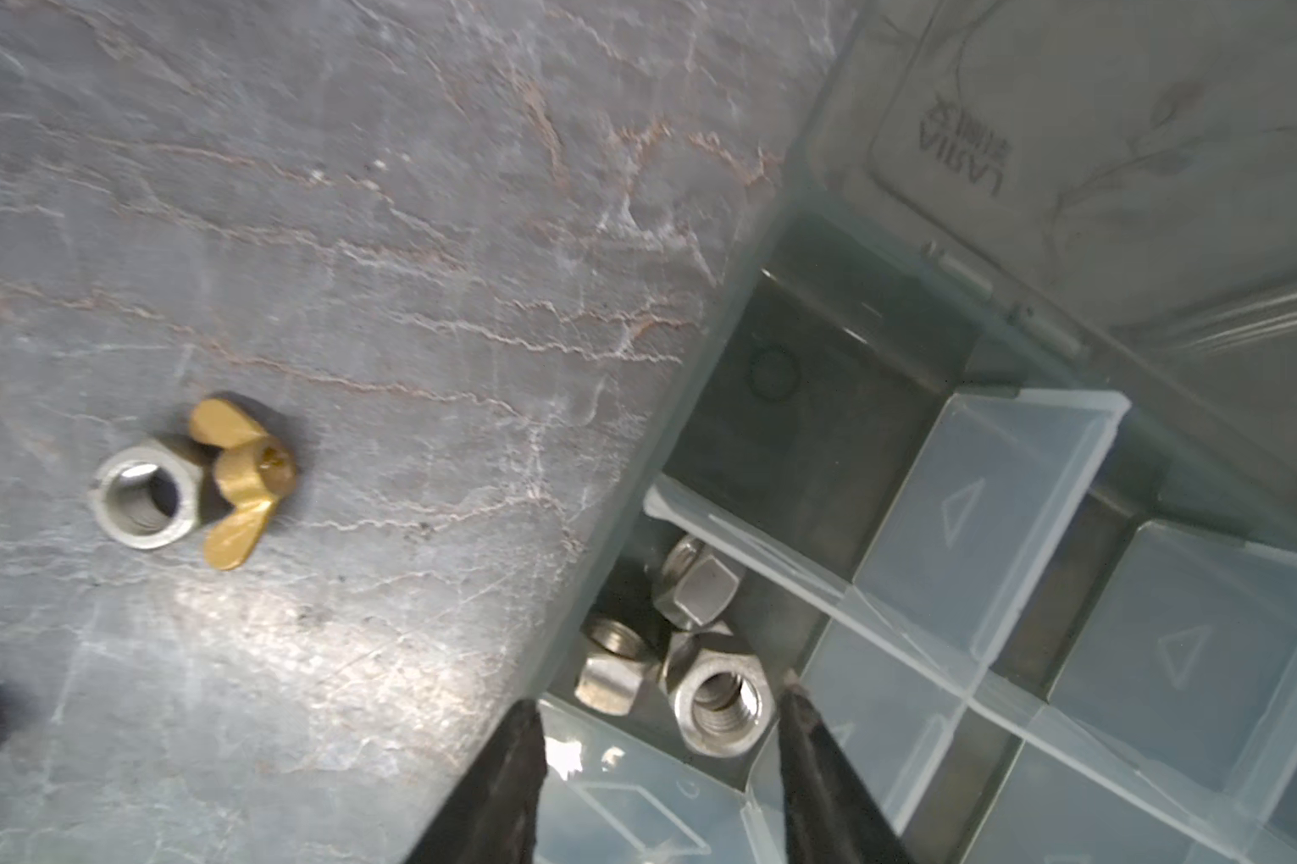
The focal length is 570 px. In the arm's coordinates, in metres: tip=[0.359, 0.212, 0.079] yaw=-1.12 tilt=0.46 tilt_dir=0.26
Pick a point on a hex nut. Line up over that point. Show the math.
Hex nut: pixel (716, 684)
Going straight down, the gripper lands at: (641, 604)
Gap right in the image ≈ 0.019 m
Gap up in the image ≈ -0.016 m
Image right, in the arm's axes = (cos(yaw), sin(yaw)) = (cos(-1.12), sin(-1.12)) = (0.436, -0.900)
Image up, in the arm's axes = (-sin(yaw), cos(yaw)) = (0.900, 0.436)
Move = gap right × image right + gap up × image up = 0.019 × (0.436, -0.900) + (-0.016) × (0.900, 0.436) = (-0.006, -0.024) m
New position = tip + move = (0.359, 0.212) + (-0.006, -0.024) = (0.353, 0.188) m
Distance to move = √((-0.006)² + (-0.024)²) = 0.025 m
Lined up already (within 0.02 m)? 0.025 ≥ 0.02, so no
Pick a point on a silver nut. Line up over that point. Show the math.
Silver nut: pixel (146, 493)
Going straight down, the gripper lands at: (641, 604)
Gap right in the image ≈ -0.127 m
Gap up in the image ≈ 0.031 m
Image right, in the arm's axes = (cos(yaw), sin(yaw)) = (cos(-1.12), sin(-1.12)) = (0.436, -0.900)
Image up, in the arm's axes = (-sin(yaw), cos(yaw)) = (0.900, 0.436)
Move = gap right × image right + gap up × image up = -0.127 × (0.436, -0.900) + 0.031 × (0.900, 0.436) = (-0.027, 0.128) m
New position = tip + move = (0.359, 0.212) + (-0.027, 0.128) = (0.332, 0.340) m
Distance to move = √((-0.027)² + 0.128²) = 0.131 m
Lined up already (within 0.02 m)? 0.131 ≥ 0.02, so no
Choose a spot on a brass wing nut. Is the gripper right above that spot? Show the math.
Brass wing nut: pixel (253, 472)
Going straight down, the gripper lands at: (641, 604)
Gap right in the image ≈ -0.095 m
Gap up in the image ≈ 0.036 m
Image right, in the arm's axes = (cos(yaw), sin(yaw)) = (cos(-1.12), sin(-1.12)) = (0.436, -0.900)
Image up, in the arm's axes = (-sin(yaw), cos(yaw)) = (0.900, 0.436)
Move = gap right × image right + gap up × image up = -0.095 × (0.436, -0.900) + 0.036 × (0.900, 0.436) = (-0.009, 0.101) m
New position = tip + move = (0.359, 0.212) + (-0.009, 0.101) = (0.350, 0.313) m
Distance to move = √((-0.009)² + 0.101²) = 0.101 m
Lined up (within 0.02 m)? 0.101 ≥ 0.02, so no
